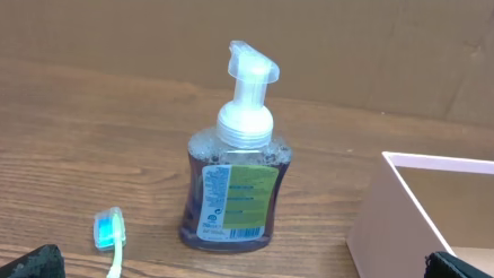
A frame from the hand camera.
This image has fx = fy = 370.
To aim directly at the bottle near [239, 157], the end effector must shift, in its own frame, down.
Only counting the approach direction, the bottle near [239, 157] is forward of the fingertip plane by 6.3 inches.
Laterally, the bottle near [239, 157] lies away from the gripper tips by 0.2 inches to the left.
